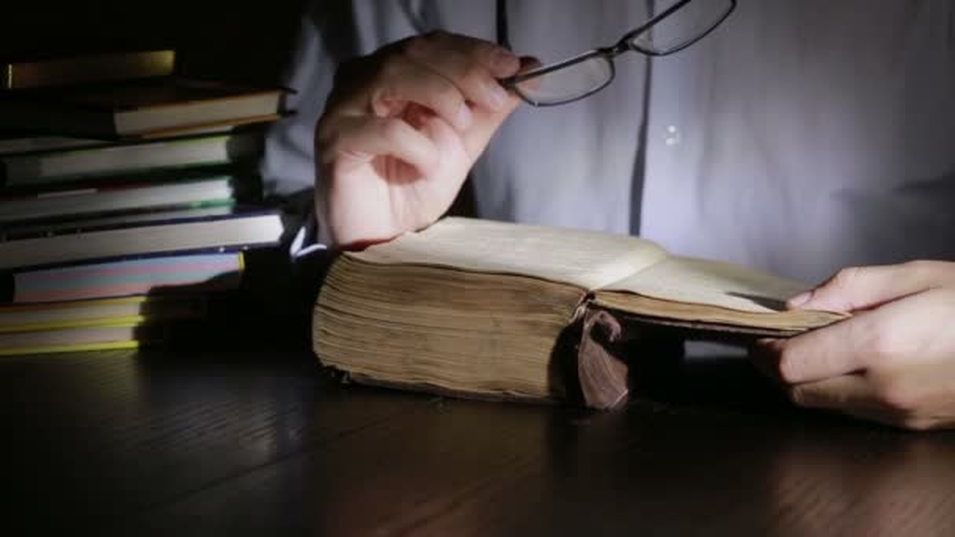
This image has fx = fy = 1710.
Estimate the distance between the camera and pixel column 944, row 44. About 1.096 metres.
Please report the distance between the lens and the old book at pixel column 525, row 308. About 0.855 metres.
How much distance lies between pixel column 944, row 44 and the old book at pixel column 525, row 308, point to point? About 0.400 metres.
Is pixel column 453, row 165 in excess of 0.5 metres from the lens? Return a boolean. True
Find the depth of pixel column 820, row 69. About 1.128 metres.
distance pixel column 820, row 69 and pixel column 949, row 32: About 0.085 metres.
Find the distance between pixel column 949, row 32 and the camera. About 1.093 metres.
